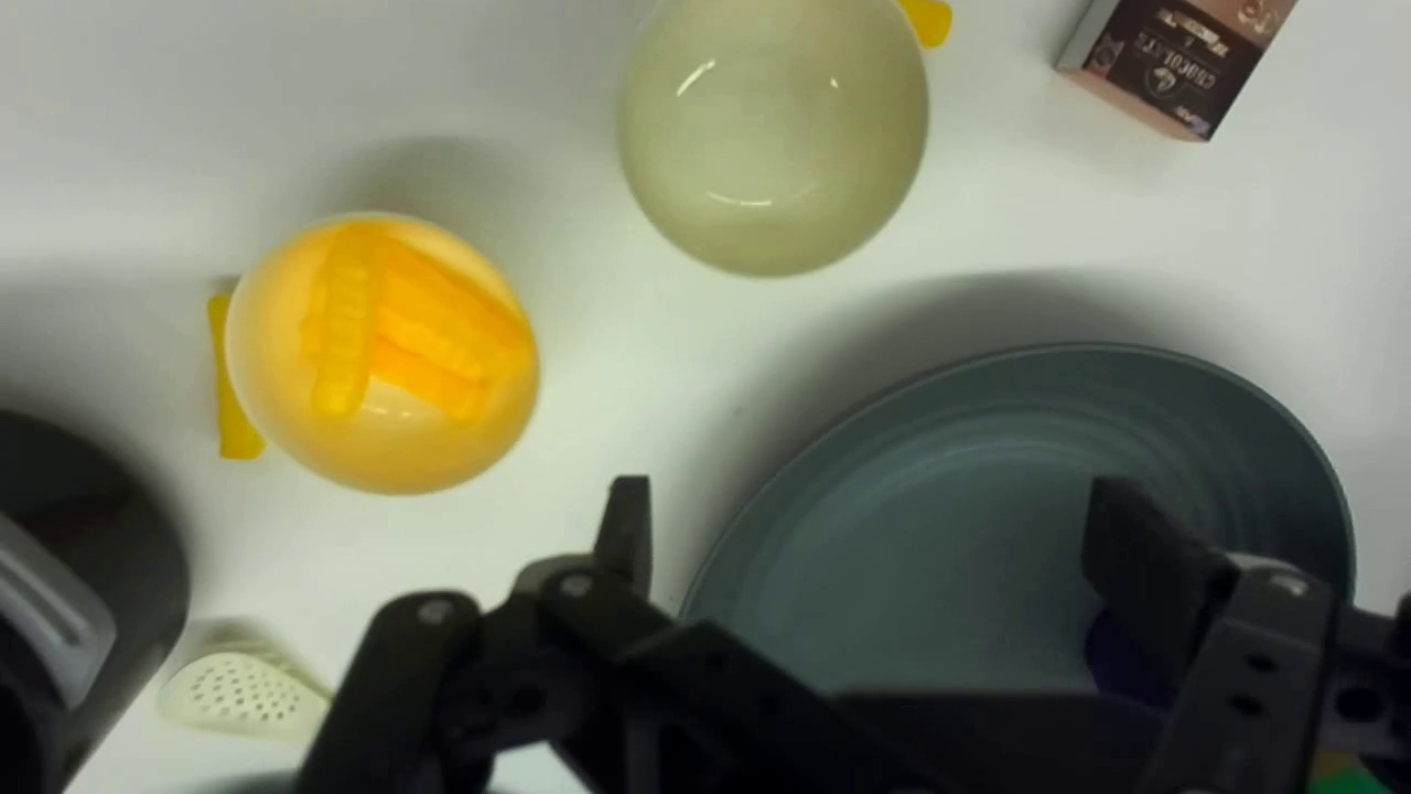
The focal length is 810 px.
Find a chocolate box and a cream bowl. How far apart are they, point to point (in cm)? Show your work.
Chocolate box: at (1178, 62), depth ≈ 22.9 cm
Cream bowl: at (771, 142), depth ≈ 24.3 cm
Difference across the image ≈ 11.6 cm
Depth difference = 24.3 - 22.9 = 1.4 cm
Total distance = √(difference across the image² + depth difference²) = √(11.6² + 1.4²) = 11.7 cm
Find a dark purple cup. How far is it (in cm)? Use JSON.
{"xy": [1118, 663], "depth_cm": 29.8}
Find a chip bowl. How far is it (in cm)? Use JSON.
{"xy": [380, 454], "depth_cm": 24.0}
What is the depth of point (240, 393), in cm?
21.7
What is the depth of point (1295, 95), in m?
0.26
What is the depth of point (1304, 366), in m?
0.29
